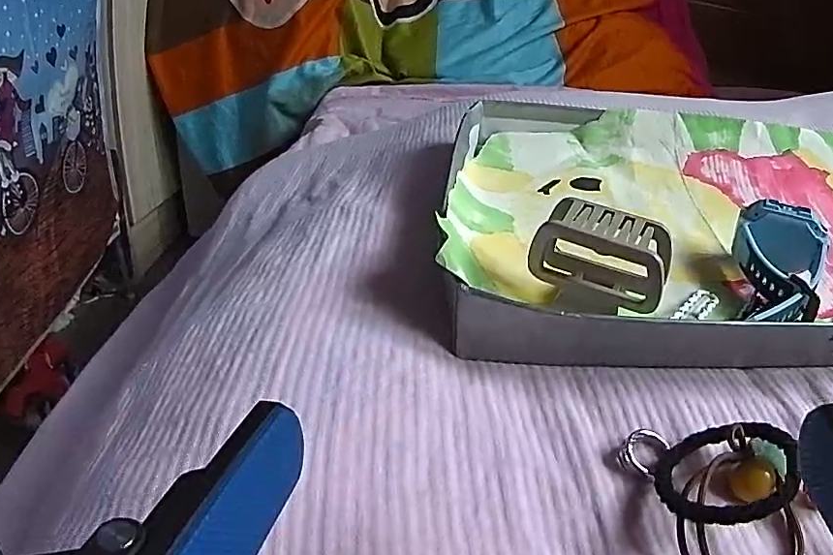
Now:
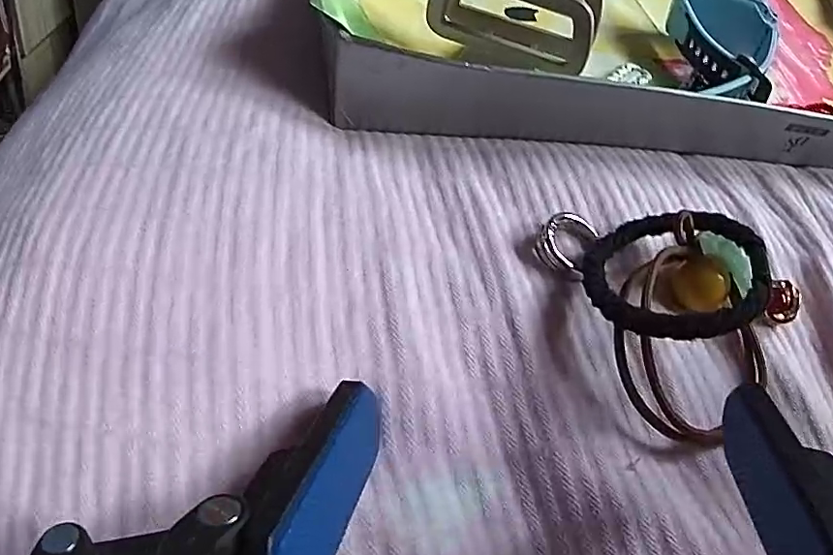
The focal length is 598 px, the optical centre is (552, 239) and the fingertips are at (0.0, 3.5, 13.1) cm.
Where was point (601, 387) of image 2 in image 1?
out of view
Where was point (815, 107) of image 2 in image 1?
out of view
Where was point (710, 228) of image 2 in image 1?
[758, 435]
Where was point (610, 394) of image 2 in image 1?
out of view
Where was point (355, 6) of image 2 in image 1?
[469, 252]
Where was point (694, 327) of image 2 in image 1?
[738, 516]
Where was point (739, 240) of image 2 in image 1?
[780, 444]
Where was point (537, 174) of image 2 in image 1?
[620, 397]
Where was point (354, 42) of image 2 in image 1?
[471, 293]
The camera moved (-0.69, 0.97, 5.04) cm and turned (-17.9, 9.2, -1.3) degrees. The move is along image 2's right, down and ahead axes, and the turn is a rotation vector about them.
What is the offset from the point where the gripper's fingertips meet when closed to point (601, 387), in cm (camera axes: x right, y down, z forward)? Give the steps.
Same point in image 1: out of view, so can't triangulate
Depth by eye ≈ 14.2 cm
Right of the camera = (x - centre x) * depth / focal length = (601 - 552) * 14.2 / 598 = 1.2 cm
Down from the camera = (y - centre y) * depth / focal length = (387 - 239) * 14.2 / 598 = 3.5 cm
From the fingertips = (right, down, depth) - fingertips = (1.2, 3.5, 14.2) - (0.0, 3.5, 13.1) = (1.2, 0.0, 1.1) cm
Between the fingers? maybe
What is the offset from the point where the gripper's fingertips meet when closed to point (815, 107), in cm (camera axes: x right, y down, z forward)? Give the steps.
Same point in image 1: out of view, so can't triangulate
Depth by eye ≈ 28.6 cm
Right of the camera ≈ 13.8 cm
Down from the camera ≈ -6.9 cm
From the fingertips = (right, down, depth) - fingertips = (13.8, -6.9, 28.6) - (0.0, 3.5, 13.1) = (13.8, -10.4, 15.5) cm
Between the fingers? no
